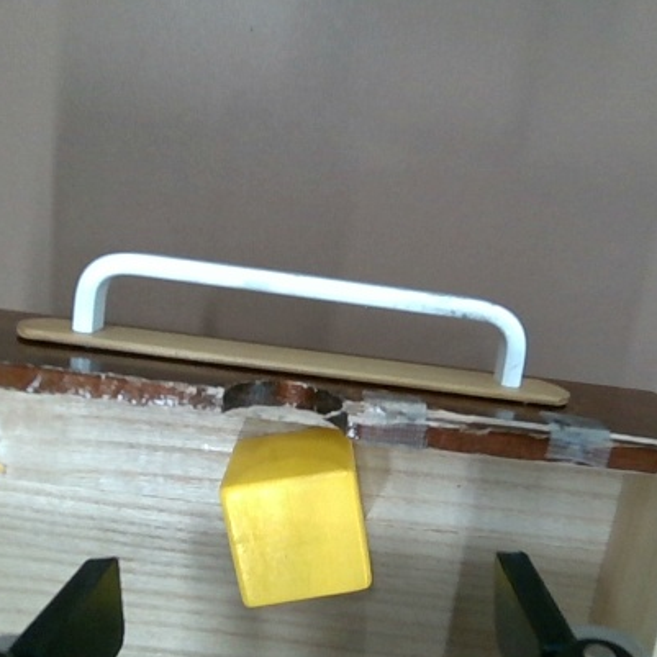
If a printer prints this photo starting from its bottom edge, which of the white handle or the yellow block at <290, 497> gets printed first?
the yellow block
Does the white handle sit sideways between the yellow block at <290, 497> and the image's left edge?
yes
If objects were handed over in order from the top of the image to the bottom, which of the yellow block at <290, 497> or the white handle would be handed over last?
the yellow block
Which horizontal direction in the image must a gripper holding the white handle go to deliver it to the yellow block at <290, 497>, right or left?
right
